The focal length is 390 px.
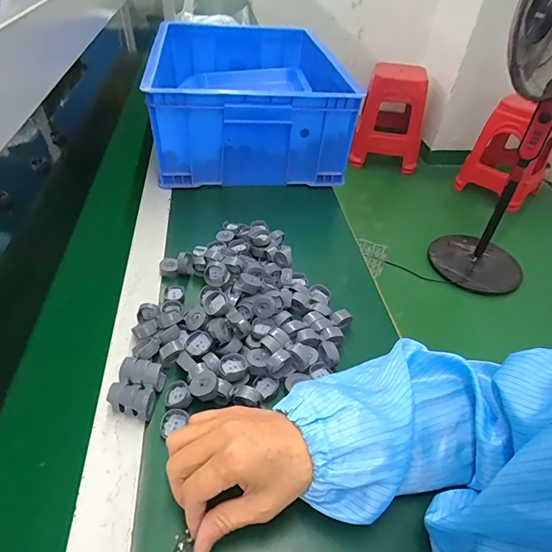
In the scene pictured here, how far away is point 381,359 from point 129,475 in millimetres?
264

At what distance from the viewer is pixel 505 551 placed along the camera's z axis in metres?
0.259

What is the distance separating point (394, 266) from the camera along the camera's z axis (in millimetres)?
1619

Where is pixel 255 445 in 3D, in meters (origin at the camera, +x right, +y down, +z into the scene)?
(-0.015, 0.124, 0.286)

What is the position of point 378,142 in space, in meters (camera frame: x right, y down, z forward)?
(0.548, -0.714, 2.089)

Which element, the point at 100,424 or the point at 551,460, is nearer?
the point at 551,460

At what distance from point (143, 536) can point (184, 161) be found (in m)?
0.535

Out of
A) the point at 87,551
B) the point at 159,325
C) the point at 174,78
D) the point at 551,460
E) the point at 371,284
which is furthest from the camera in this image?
the point at 174,78

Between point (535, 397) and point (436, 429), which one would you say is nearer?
point (535, 397)

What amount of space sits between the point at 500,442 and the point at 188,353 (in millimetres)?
299

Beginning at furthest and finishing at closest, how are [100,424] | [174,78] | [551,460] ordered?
[174,78]
[100,424]
[551,460]

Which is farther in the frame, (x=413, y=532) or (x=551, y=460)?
(x=413, y=532)

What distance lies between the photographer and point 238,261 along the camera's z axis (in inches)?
19.37

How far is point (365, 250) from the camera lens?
5.608ft

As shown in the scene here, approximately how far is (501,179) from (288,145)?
5.897ft

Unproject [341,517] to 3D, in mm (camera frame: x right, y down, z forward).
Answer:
(51, 187, 303)

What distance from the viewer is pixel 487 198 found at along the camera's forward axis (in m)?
2.083

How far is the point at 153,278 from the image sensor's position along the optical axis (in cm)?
51.8

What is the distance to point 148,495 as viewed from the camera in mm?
336

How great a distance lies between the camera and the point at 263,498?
0.288 meters

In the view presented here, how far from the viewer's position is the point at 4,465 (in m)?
0.364

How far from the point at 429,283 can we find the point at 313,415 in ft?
4.528

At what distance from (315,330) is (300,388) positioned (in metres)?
0.112
